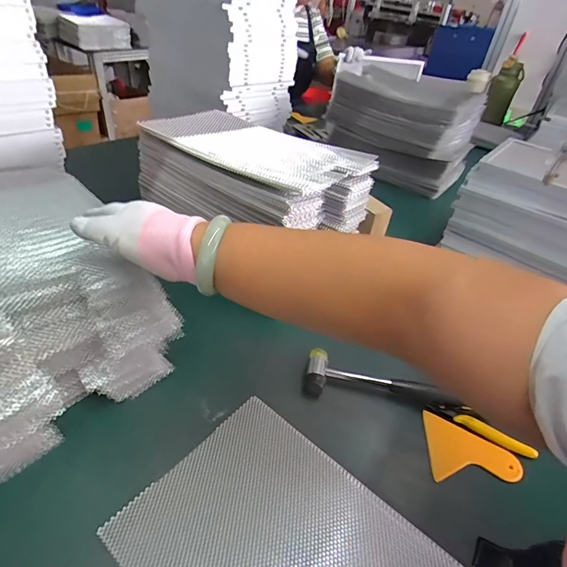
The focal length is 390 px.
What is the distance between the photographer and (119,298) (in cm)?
37.9

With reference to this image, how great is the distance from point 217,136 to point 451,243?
45.2cm

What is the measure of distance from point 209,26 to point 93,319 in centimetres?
72.0

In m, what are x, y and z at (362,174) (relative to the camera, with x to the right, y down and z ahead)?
(0.114, -0.157, 0.563)

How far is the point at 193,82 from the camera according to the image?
39.27 inches

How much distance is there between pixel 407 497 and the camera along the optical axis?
39.4 centimetres

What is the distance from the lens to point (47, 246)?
15.64 inches

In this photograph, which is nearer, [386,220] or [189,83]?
[386,220]

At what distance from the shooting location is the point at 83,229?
0.351m

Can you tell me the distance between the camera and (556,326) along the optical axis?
0.750 ft

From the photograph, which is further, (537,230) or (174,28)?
(174,28)

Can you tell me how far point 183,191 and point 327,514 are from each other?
47.7 cm

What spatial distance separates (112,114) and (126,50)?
325 millimetres

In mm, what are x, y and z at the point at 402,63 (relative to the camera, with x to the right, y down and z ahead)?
(394, -728, 1293)

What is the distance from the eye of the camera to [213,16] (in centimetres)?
79.2

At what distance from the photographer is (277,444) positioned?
42.5 centimetres

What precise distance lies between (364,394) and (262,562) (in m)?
0.212

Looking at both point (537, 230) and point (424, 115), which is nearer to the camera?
point (537, 230)

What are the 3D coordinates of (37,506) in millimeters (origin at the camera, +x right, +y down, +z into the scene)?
(-222, 201, 353)

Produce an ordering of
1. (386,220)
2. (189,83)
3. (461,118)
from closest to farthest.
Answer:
1. (386,220)
2. (461,118)
3. (189,83)

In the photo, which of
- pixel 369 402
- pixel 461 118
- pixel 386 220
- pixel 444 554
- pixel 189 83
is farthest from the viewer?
pixel 189 83

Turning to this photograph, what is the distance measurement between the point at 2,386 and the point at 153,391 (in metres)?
0.162

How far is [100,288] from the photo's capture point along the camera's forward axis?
370mm
